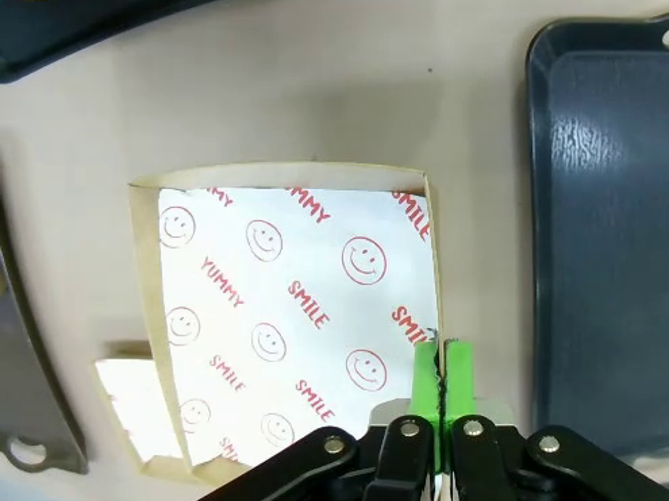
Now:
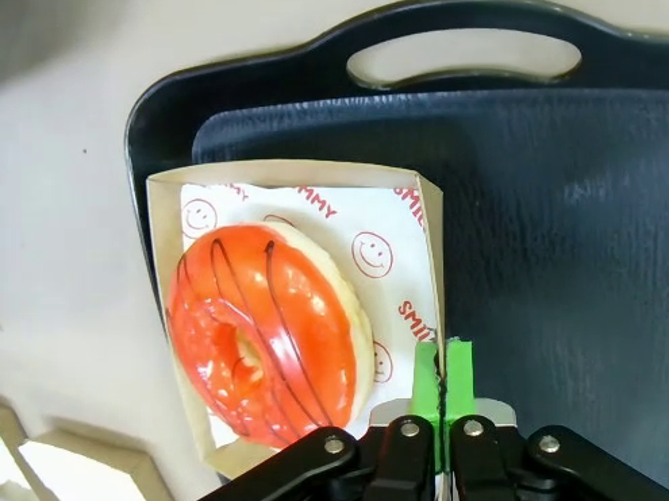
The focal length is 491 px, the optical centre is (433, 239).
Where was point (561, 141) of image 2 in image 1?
out of view
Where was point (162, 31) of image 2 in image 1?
out of view
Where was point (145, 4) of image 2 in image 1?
out of view
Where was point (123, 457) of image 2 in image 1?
hidden
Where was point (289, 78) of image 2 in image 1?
[632, 35]
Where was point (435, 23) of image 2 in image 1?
out of view
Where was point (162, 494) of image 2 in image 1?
hidden
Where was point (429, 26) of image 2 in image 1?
out of view
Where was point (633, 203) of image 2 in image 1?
out of view
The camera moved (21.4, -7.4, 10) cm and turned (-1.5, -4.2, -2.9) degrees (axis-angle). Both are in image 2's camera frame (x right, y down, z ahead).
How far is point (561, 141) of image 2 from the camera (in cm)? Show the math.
Same point in image 1: out of view, so can't triangulate
Depth ≈ 18.5 cm
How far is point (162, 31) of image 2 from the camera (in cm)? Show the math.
Same point in image 1: out of view, so can't triangulate
Depth ≈ 18.8 cm
